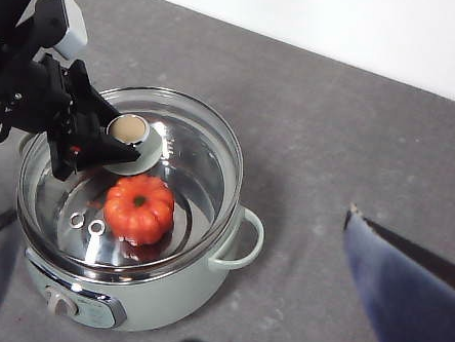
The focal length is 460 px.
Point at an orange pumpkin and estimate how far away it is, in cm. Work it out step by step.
Position in the image: (138, 209)
Endpoints: (104, 209), (173, 209)
Apparent span = 173 − 104 = 69 px
Real span ≈ 7.9 cm
Depth = focal length × real span / apparent span = 460 × 7.9 / 69 = 52.7 cm
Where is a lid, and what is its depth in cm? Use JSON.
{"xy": [68, 229], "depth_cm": 56.3}
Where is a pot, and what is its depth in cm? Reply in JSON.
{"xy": [99, 280], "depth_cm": 42.1}
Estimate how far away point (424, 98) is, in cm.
76.2
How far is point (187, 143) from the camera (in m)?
0.568
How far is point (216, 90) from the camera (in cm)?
78.2
